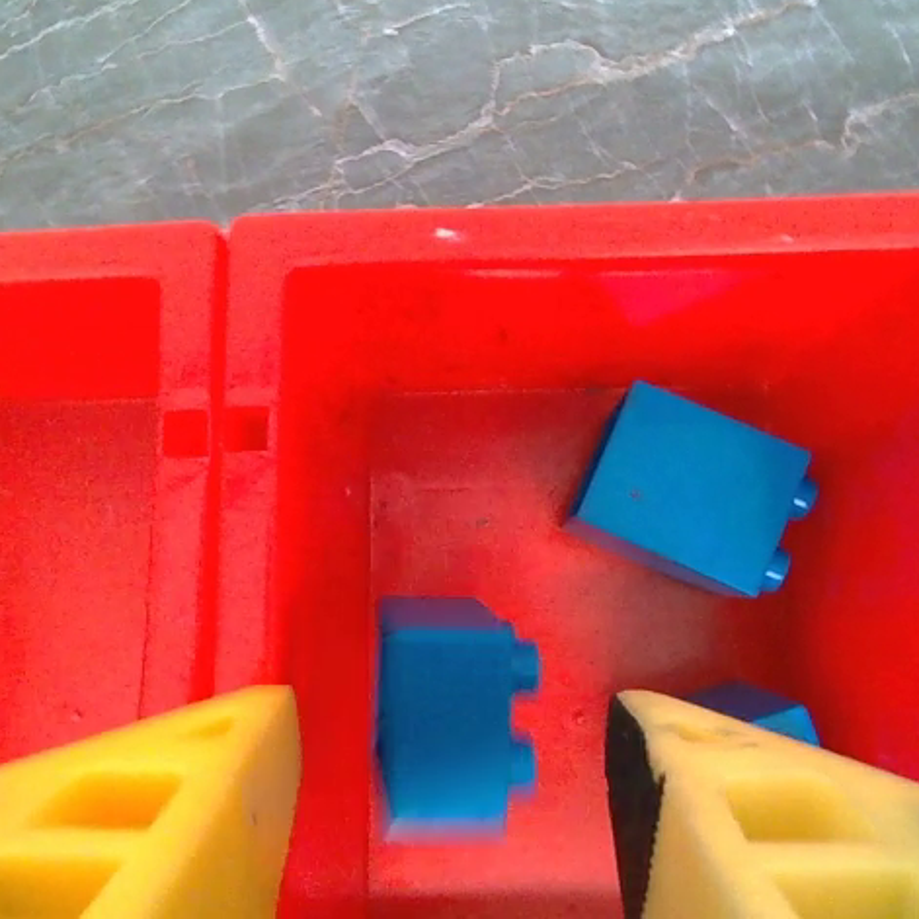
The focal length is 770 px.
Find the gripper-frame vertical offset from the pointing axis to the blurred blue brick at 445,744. 3.0 cm down.
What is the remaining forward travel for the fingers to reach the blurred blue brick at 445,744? 2.7 cm.
